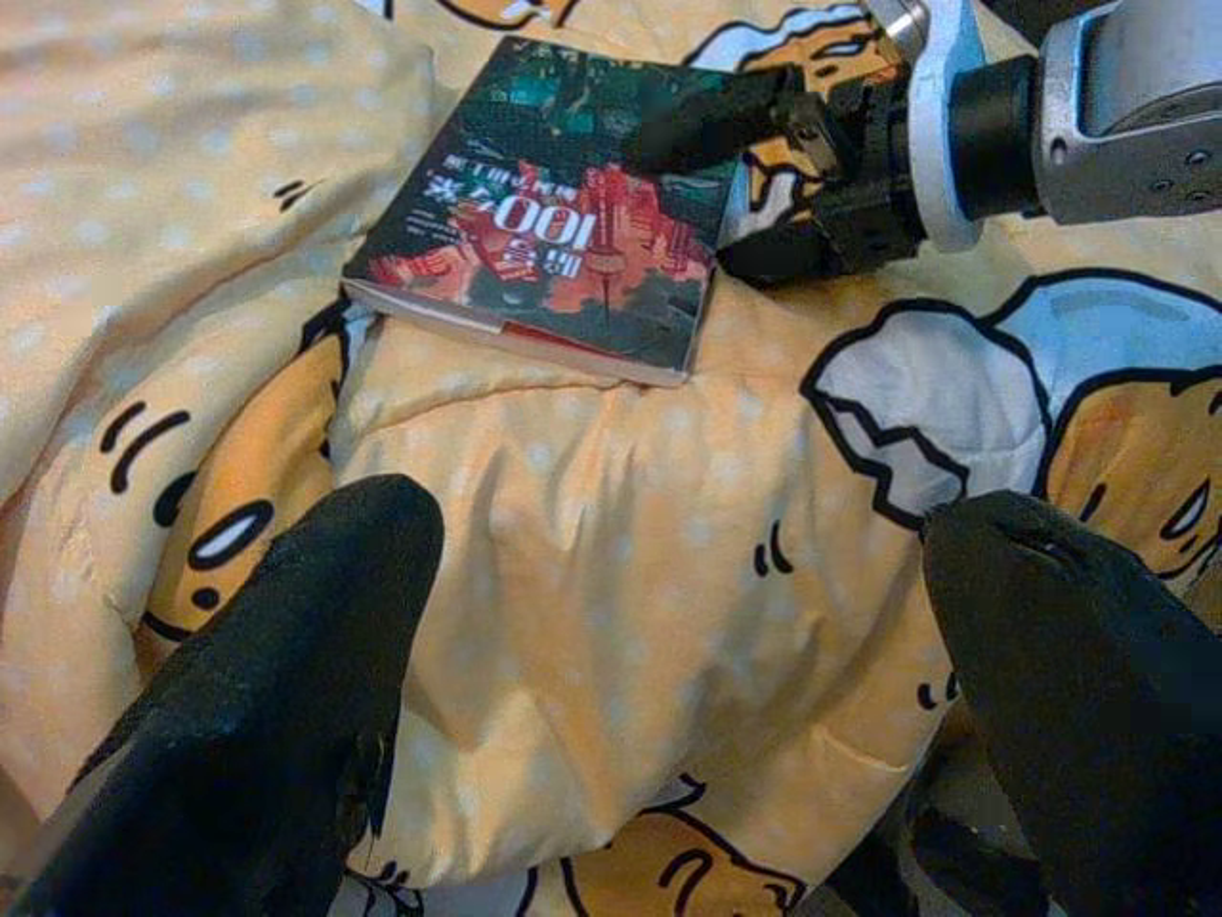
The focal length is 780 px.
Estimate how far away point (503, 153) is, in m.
0.346
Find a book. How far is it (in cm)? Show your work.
Position in the image: (520, 239)
Opposite edges: (418, 164), (716, 237)
Size in the image = √((716 - 418)² + (237 - 164)²) = 307 px
Physical size ≈ 13.3 cm
Depth = focal length × physical size / size in the image = 780 × 13.3 / 307 = 33.8 cm
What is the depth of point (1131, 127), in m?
0.202
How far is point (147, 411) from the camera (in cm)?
23.8
